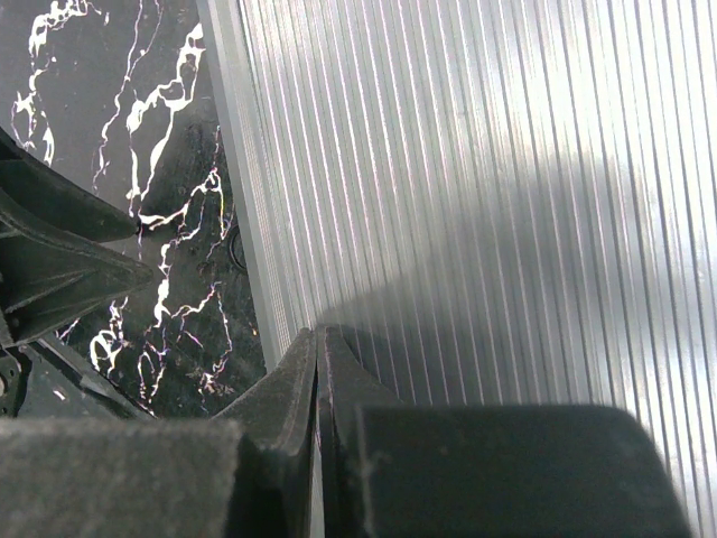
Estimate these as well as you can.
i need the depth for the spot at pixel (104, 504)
29 mm
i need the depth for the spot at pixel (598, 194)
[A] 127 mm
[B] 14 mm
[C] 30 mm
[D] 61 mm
A
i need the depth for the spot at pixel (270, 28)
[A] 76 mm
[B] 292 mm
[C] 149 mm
C
